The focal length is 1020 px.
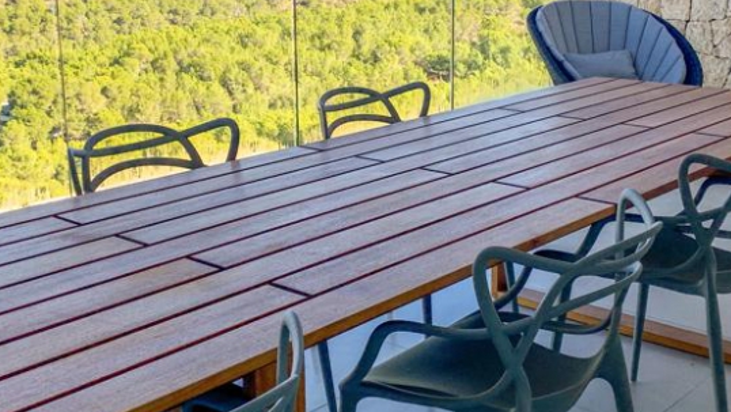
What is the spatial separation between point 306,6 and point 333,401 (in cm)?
397

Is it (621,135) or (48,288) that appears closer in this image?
(48,288)

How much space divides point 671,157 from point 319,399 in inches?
44.9

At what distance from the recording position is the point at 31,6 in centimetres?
507

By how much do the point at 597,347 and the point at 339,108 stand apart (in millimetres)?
1078

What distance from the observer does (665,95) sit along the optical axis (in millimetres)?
3766

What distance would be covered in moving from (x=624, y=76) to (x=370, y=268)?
14.0 feet

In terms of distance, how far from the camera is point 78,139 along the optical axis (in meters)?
5.18

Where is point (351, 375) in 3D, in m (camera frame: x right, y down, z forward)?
(-0.03, 0.31, 1.89)

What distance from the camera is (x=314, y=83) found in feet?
21.3

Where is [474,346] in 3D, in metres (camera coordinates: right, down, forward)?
(0.22, 0.28, 2.06)

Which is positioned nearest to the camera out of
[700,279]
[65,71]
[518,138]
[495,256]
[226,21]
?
[495,256]

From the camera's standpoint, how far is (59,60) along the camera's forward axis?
5.11 m

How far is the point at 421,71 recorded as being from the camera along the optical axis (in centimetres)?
736

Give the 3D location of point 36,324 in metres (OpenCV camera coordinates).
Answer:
(-0.50, 0.18, 1.58)

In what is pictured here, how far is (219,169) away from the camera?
2.64 metres

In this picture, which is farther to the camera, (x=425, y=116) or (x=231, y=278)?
(x=425, y=116)

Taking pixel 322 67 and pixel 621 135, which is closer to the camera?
pixel 621 135

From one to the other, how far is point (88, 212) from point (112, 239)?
9.2 inches

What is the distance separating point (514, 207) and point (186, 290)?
80 centimetres

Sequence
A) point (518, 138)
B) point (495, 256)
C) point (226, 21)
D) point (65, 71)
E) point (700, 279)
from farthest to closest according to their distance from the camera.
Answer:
point (226, 21) > point (65, 71) > point (518, 138) > point (700, 279) > point (495, 256)

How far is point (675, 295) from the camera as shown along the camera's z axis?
3.57 metres

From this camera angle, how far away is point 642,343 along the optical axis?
313cm
